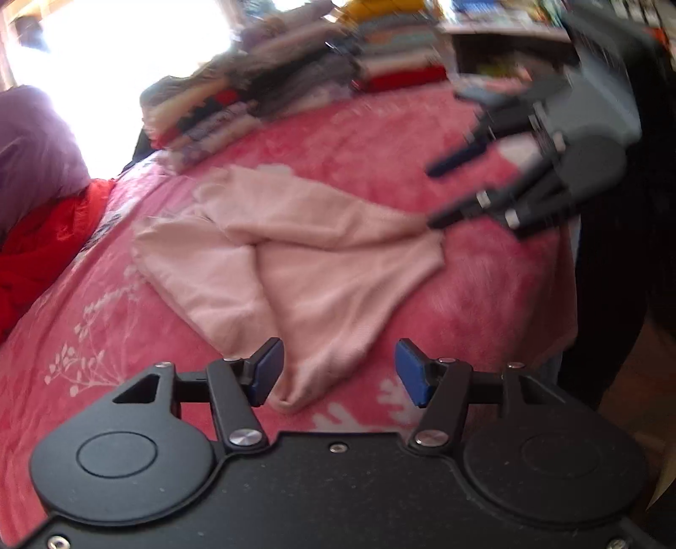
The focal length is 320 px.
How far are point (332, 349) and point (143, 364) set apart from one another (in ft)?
0.538

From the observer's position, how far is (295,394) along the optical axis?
0.161 meters

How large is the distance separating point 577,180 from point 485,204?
59mm

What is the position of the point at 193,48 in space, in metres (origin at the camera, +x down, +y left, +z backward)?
(-1.656, 1.081, -1.705)

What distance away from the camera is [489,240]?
0.221 metres

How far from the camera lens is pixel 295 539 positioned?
3.4 cm

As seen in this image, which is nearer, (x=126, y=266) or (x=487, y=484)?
(x=487, y=484)

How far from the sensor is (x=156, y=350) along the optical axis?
0.734 feet

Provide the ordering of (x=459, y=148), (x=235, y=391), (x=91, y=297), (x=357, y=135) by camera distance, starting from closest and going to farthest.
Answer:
(x=235, y=391) < (x=459, y=148) < (x=91, y=297) < (x=357, y=135)

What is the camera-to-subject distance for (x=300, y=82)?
57.8 centimetres

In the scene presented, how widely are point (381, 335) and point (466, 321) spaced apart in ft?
0.175

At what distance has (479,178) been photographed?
283mm

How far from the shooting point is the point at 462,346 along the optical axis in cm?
17.4

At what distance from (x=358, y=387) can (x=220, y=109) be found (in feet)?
1.964

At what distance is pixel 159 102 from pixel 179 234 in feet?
1.155

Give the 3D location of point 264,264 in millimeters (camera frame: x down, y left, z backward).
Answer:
(-7, 63, -259)

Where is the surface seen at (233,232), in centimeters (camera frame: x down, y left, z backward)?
(-3.7, 9.8, -27.9)

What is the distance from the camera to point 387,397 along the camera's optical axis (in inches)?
6.34

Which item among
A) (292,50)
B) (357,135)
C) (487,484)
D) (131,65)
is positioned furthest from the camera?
(131,65)

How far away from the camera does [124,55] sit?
144.2 cm

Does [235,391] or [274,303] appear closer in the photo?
[235,391]

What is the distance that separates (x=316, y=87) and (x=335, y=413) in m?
0.641

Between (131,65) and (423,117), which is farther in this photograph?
(131,65)
